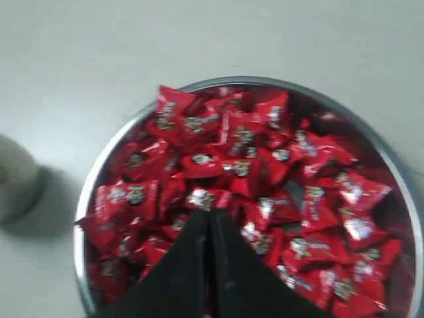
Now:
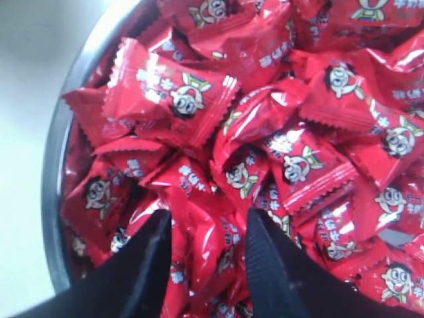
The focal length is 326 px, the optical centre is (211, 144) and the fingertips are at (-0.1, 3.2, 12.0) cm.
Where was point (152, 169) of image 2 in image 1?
[133, 246]
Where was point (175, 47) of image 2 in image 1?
[124, 183]
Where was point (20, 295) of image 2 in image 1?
out of view
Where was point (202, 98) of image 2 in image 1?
[142, 193]
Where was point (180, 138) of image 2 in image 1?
[141, 219]
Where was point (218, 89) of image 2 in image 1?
[148, 186]
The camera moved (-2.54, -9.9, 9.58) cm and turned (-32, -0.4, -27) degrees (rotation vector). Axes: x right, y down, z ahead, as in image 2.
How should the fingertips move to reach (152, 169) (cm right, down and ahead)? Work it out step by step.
Same point in image 1: (133, 246)
Lens distortion: small
With the camera's turn undone = (133, 246) rotated by (32, 0.4, 27) degrees = (139, 18)
Shift in y = 18 − 169 = -151 px
Pixels from centre = 18 − 144 = -126 px
Depth = (focal length × move down − pixels from centre × move ahead) ÷ shift = (326 × (-9.9) − (-126) × 9.58) ÷ (-151) = (-3227.4 − (-1207.08)) ÷ (-151) = -2020.32 ÷ (-151) = 13.4 cm
Right of the camera = (x − centre x) × depth ÷ focal length = (152 − 211) × 13.4 ÷ 326 = -2.4 cm
Down from the camera = (y − centre y) × depth ÷ focal length = (169 − 144) × 13.4 ÷ 326 = 1.0 cm
Offset = (right, down, depth) − fingertips = (-2.4, 1.0, 13.4) − (-0.1, 3.2, 12.0) = (-2.3, -2.2, 1.4) cm
Is that point where the fingertips would close? no
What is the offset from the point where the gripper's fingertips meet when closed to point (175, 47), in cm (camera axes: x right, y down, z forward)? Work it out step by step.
Same point in image 1: (124, 183)
Lens distortion: small
With the camera's turn undone = (124, 183) rotated by (32, 0.4, 27) degrees = (153, -54)
Shift in y = -54 − 47 = -101 px
Pixels from centre = -54 − 144 = -198 px
Depth = (focal length × move down − pixels from centre × move ahead) ÷ shift = (326 × (-9.9) − (-198) × 9.58) ÷ (-101) = (-3227.4 − (-1896.84)) ÷ (-101) = -1330.56 ÷ (-101) = 13.2 cm
Right of the camera = (x − centre x) × depth ÷ focal length = (175 − 211) × 13.2 ÷ 326 = -1.5 cm
Down from the camera = (y − centre y) × depth ÷ focal length = (47 − 144) × 13.2 ÷ 326 = -3.9 cm
Offset = (right, down, depth) − fingertips = (-1.5, -3.9, 13.2) − (-0.1, 3.2, 12.0) = (-1.4, -7.1, 1.2) cm
Is that point where the fingertips would close? no
